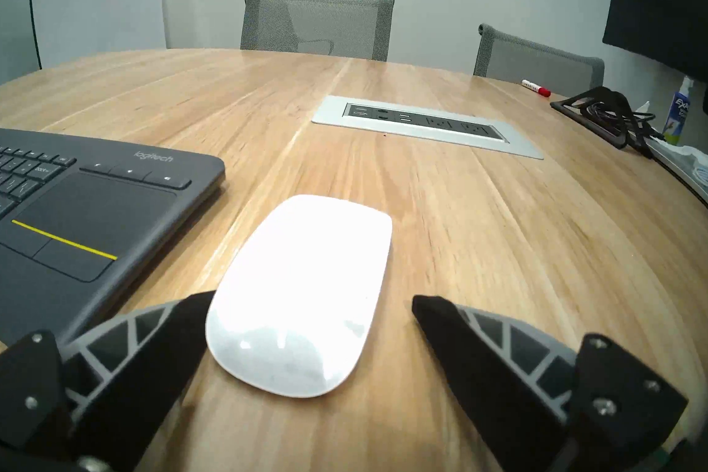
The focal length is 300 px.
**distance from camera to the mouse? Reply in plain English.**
Estimated at 10.4 cm.

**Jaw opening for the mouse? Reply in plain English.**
About 5.6 cm, judging by the image.

